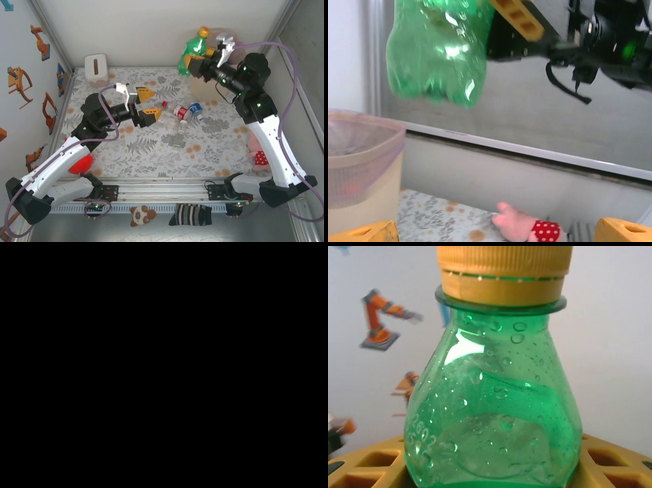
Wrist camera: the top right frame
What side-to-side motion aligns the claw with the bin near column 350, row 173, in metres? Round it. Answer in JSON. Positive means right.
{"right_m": -0.24}
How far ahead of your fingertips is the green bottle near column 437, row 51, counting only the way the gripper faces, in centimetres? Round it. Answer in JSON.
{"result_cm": 6}
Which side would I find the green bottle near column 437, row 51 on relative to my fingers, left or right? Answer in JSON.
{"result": "left"}
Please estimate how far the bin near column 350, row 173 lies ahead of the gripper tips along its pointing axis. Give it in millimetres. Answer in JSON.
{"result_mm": 254}
